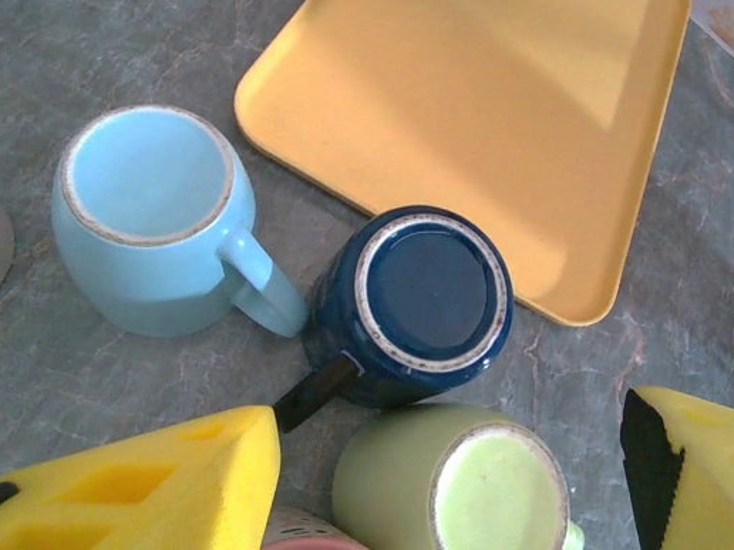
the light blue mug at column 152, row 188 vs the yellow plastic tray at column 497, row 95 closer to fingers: the light blue mug
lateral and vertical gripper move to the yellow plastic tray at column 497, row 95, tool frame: right by 3.4 cm, down by 3.1 cm
